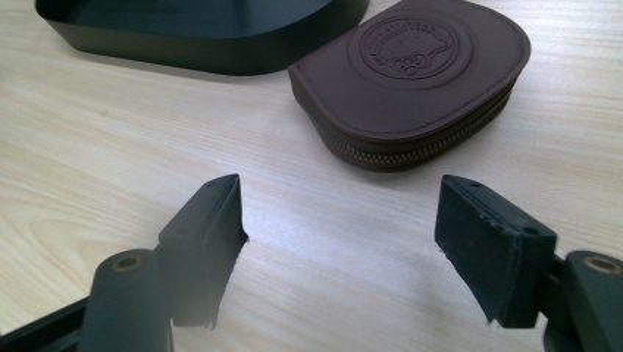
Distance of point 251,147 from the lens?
From where the picture was taken, point 251,147 is about 17.9 centimeters away.
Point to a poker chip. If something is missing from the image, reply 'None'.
None
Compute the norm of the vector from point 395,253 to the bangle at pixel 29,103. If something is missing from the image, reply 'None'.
None
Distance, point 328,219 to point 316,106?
The Euclidean distance from point 328,219 to point 316,106 measures 5.3 centimeters.
